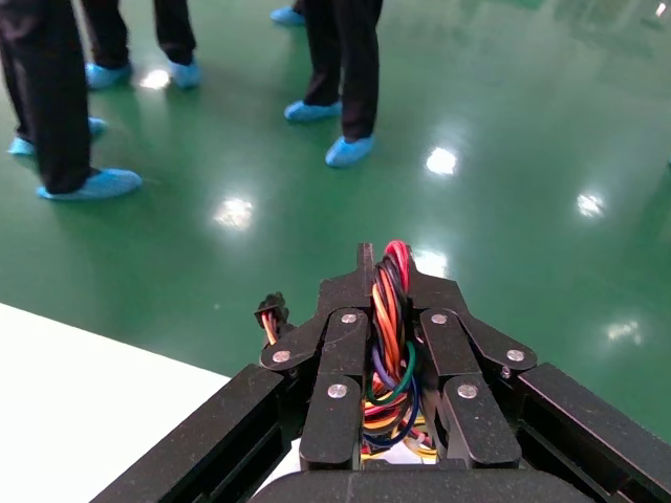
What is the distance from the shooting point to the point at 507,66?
2.94 metres

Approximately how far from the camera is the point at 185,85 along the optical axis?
2242 mm

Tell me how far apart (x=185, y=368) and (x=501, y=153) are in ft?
6.80

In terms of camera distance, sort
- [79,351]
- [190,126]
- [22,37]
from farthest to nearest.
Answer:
[190,126]
[22,37]
[79,351]

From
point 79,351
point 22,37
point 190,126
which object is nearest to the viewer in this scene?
point 79,351

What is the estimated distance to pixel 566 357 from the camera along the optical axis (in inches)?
58.37

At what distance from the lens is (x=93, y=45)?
2.00 metres

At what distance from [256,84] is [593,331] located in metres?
1.92

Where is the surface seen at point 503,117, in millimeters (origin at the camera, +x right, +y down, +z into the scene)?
(933, -740, 2498)

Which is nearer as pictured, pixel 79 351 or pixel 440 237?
pixel 79 351

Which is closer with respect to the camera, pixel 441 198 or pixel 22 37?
pixel 22 37

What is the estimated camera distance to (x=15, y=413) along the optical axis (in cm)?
50.9

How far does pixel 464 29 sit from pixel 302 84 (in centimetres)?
151.7

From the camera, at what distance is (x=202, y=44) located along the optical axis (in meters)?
2.55

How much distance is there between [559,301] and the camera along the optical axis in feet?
5.42

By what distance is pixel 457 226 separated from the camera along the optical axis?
1.85 m

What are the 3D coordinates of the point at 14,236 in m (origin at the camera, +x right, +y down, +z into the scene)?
(-1.029, -0.049, 1.497)

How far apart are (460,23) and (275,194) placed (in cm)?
234.5

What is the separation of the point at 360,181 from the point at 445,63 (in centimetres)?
137.6

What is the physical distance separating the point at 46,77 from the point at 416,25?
2.56 m

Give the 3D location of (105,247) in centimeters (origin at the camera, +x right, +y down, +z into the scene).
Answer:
(-75.5, -1.2, 152.9)

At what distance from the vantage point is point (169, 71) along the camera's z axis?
90.97 inches
